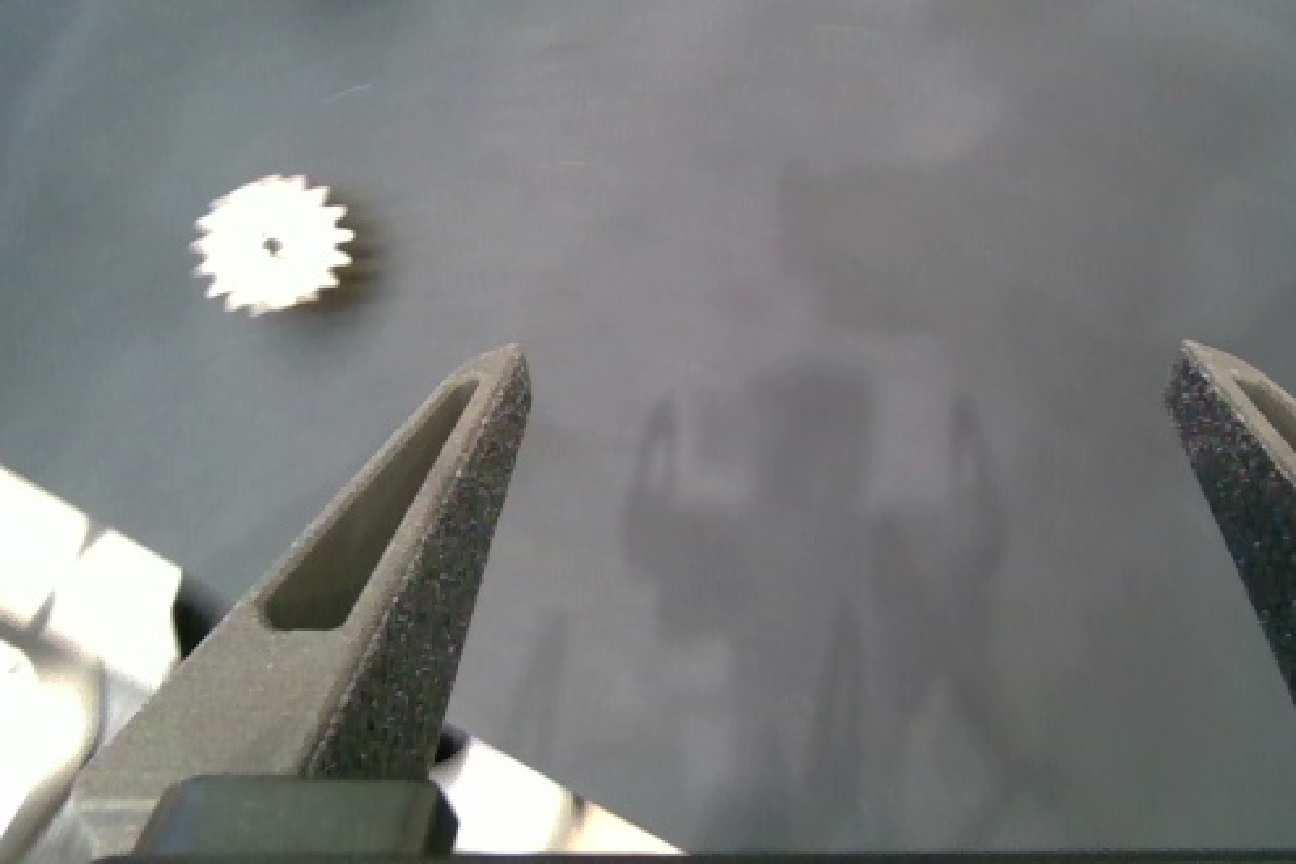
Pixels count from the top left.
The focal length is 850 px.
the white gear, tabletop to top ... 2.3 cm
